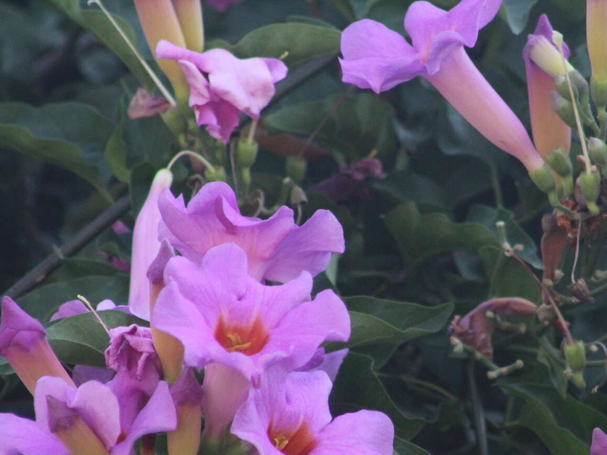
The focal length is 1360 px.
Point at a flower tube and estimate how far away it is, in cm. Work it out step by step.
Location: (543, 89)
Edges: (539, 17), (549, 153)
Size in the image = sqrt((549 - 539)^2 + (153 - 17)^2) = 136 px
Physical size ≈ 4.9 cm
Depth = focal length * physical size / size in the image = 1360 * 4.9 / 136 = 49.0 cm
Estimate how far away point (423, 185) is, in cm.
59.2
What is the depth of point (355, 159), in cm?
60.4
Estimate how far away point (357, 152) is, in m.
0.602
